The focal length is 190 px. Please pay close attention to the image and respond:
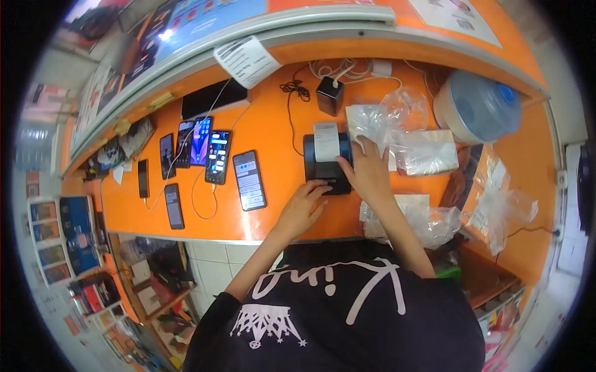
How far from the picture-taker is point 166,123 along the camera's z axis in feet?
1.92

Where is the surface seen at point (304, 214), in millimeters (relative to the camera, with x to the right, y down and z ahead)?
(5, 54, 373)

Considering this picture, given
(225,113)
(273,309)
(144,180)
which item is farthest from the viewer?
(225,113)

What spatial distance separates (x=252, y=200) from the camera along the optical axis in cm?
55.0

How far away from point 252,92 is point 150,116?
51.7 centimetres

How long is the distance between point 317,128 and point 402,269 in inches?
14.38

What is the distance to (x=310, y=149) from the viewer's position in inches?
17.30

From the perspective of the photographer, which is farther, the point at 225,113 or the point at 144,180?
the point at 225,113

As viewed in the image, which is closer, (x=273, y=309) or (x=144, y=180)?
(x=273, y=309)

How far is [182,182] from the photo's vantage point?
1.970 ft

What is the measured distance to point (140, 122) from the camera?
571mm

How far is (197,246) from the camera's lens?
1.46 meters

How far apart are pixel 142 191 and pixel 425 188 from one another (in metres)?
1.12

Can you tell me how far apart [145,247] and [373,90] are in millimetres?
1756

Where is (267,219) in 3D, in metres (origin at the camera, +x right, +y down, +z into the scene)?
(-0.103, 0.098, 0.560)

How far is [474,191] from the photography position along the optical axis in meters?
0.34

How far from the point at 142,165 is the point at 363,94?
92.4cm

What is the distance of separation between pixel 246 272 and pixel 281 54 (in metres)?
0.38

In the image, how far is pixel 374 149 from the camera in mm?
356

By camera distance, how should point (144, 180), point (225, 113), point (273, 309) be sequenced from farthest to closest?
1. point (225, 113)
2. point (144, 180)
3. point (273, 309)

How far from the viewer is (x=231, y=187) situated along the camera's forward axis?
0.57 m

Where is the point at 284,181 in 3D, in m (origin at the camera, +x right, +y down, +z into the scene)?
(-0.051, -0.015, 0.543)
